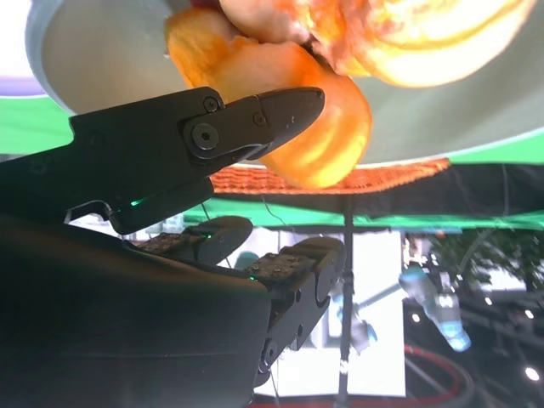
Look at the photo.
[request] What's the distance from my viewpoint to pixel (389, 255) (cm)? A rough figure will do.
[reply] 185 cm.
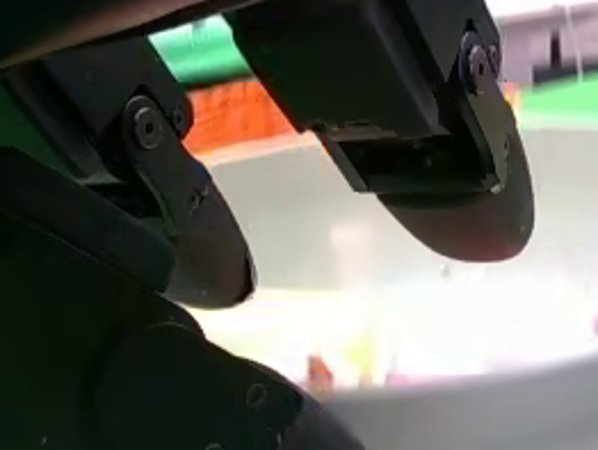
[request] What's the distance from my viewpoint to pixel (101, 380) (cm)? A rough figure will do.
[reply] 11 cm.
